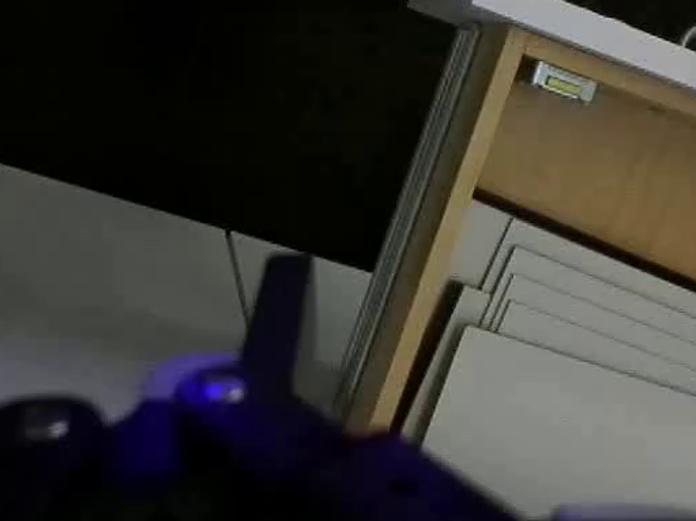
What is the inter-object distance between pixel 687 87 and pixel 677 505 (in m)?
0.286

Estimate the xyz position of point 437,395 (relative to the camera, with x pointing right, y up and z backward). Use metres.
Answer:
(0.057, -0.085, -0.639)

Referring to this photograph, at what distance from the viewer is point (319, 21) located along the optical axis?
1.314 m

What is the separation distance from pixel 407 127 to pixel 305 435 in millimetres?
1281

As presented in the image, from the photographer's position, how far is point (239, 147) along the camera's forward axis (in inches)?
52.40

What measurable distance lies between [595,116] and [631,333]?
0.484 ft

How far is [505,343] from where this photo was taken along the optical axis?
63.8 centimetres

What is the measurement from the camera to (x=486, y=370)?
63.6 cm

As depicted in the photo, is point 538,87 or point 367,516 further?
point 538,87

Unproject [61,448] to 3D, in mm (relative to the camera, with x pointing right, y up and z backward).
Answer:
(-29, -19, -107)

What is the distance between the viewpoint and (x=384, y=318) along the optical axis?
2.023 feet

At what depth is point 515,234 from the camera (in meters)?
0.644

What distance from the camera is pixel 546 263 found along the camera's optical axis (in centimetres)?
64.7

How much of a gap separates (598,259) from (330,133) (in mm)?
741

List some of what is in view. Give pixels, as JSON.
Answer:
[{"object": "open drawer", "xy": [673, 121]}]

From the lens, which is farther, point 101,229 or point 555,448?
point 101,229

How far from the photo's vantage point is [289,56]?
1.317 meters

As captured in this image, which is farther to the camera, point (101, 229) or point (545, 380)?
point (101, 229)
